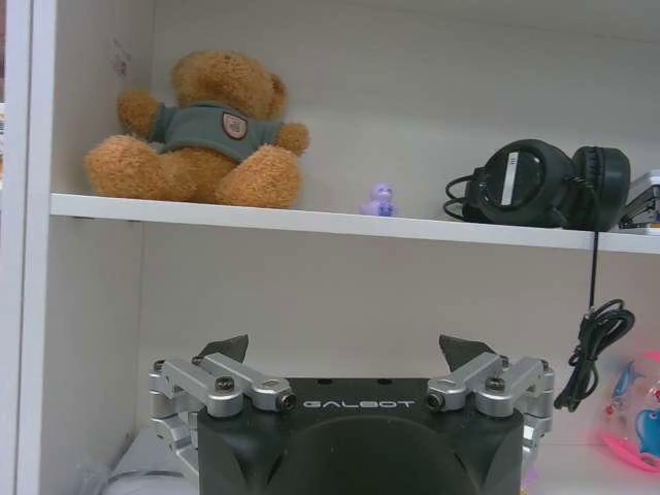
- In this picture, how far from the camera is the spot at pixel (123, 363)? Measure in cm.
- I'd estimate 53.2 cm.
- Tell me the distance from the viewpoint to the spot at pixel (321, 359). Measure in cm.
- I'd say 61.2 cm.
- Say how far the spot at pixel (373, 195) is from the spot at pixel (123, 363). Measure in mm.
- Close to 393 mm.
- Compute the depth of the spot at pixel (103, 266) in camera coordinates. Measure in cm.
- The depth is 45.3 cm.
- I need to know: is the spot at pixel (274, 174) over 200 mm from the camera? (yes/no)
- Yes
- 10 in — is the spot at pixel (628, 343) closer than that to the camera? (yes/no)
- No
